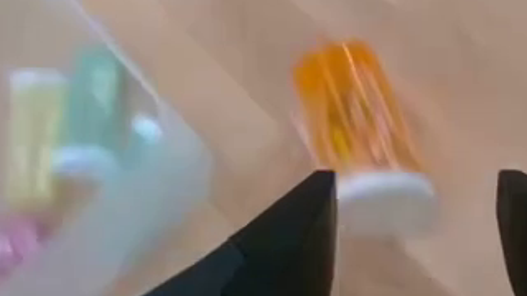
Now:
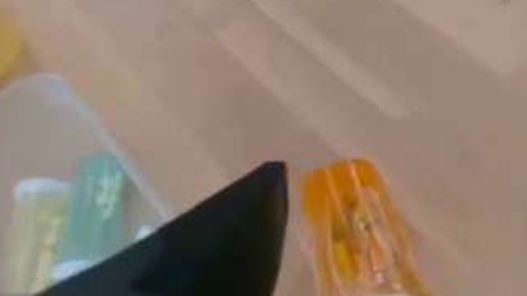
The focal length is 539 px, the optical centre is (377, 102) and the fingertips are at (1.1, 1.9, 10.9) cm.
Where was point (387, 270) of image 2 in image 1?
[384, 149]
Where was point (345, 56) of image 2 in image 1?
out of view
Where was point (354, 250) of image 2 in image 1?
[350, 129]
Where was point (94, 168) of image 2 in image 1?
[89, 63]
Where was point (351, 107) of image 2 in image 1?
out of view
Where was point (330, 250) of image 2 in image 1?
[325, 130]
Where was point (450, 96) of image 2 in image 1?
out of view
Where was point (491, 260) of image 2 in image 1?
[489, 142]
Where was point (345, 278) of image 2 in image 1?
[341, 155]
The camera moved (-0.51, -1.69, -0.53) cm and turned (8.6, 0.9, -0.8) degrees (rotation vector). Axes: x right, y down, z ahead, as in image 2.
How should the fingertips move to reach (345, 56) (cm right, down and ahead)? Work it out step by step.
Same point in image 1: out of view, so can't triangulate
Depth by eye ~ 31.3 cm
Right of the camera = (x - centre x) * depth / focal length = (345 - 377) * 31.3 / 539 = -1.9 cm
Down from the camera = (y - centre y) * depth / focal length = (56 - 102) * 31.3 / 539 = -2.7 cm
From the fingertips = (right, down, depth) - fingertips = (-1.9, -2.7, 31.3) - (1.1, 1.9, 10.9) = (-3.0, -4.6, 20.4) cm
If I closed now, would that point be between the fingertips? no
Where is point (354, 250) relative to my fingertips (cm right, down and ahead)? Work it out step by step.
Same point in image 1: (350, 129)
Lens distortion: small
Corrected for the turn = (350, 129) rotated by (-8.6, -0.9, 0.8) degrees = (340, 211)
Shift in y = 211 - 250 = -39 px
Pixels from centre = 211 - 102 = 109 px
Depth = (focal length * move down - pixels from centre * move ahead) / shift = (539 * (-1.69) - 109 * (-0.53)) / (-39) = (-910.91 - (-57.77)) / (-39) = -853.14 / (-39) = 21.9 cm
Right of the camera = (x - centre x) * depth / focal length = (354 - 377) * 21.9 / 539 = -0.9 cm
Down from the camera = (y - centre y) * depth / focal length = (250 - 102) * 21.9 / 539 = 6.0 cm
From the fingertips = (right, down, depth) - fingertips = (-0.9, 6.0, 21.9) - (1.1, 1.9, 10.9) = (-2.0, 4.1, 11.0) cm
If I closed now, would that point be between the fingertips? no
